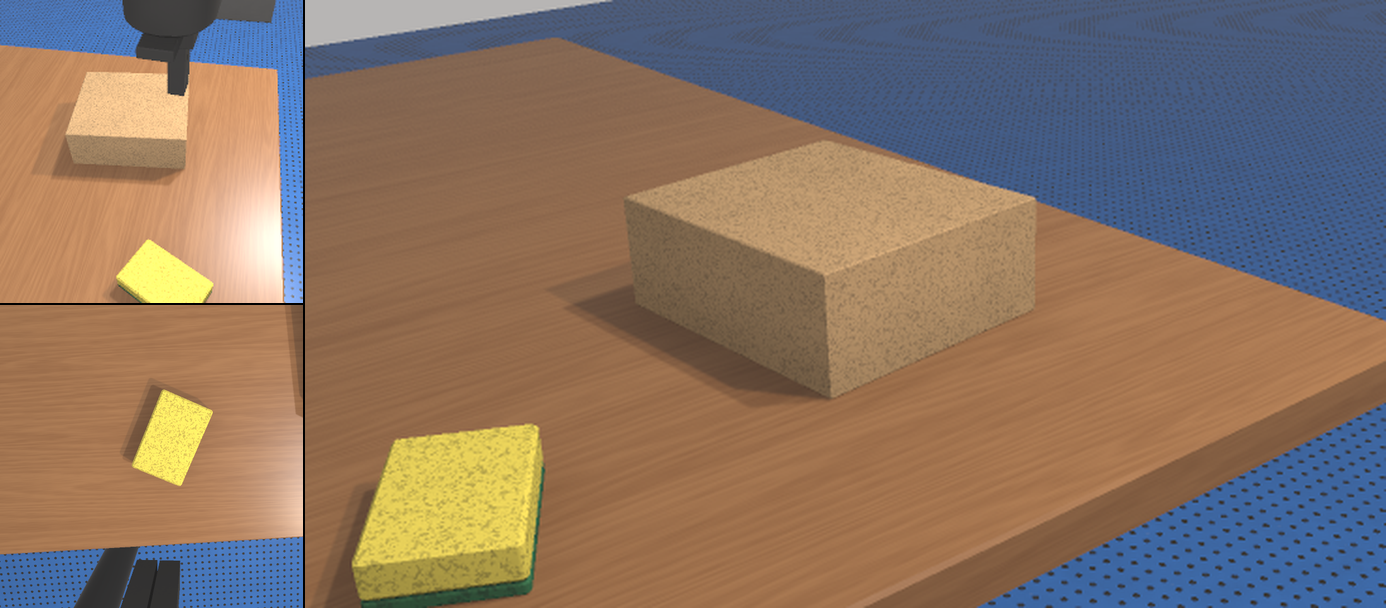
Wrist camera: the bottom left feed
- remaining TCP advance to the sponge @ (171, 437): 11.3in.
